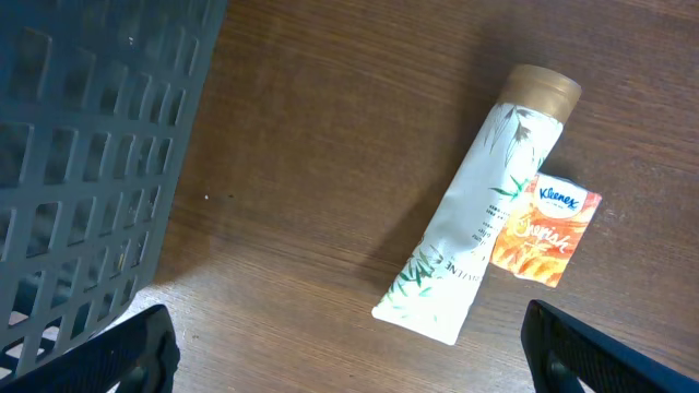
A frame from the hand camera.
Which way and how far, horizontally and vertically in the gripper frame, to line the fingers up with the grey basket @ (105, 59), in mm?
left: 120, up: 57
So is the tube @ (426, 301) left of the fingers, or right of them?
right
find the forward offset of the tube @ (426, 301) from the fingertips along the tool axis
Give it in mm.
132
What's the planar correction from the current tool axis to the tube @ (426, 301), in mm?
right: 57, down: 114
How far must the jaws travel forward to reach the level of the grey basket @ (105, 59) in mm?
115
